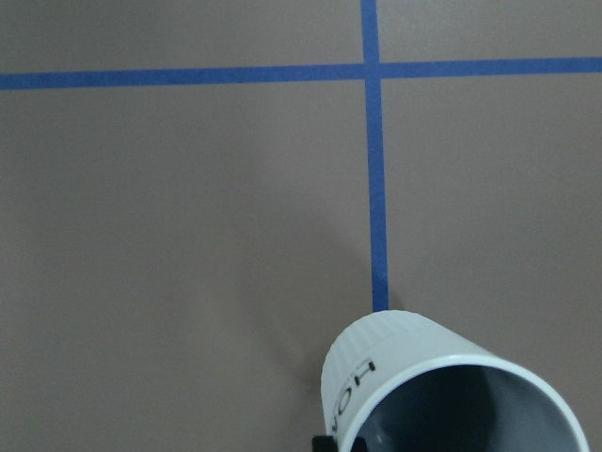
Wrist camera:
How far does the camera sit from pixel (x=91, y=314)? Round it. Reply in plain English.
It's roughly 10 in from the lens.
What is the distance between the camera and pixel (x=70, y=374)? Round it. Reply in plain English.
10 in from the camera.
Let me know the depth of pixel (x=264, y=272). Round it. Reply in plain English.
Its depth is about 11 in.
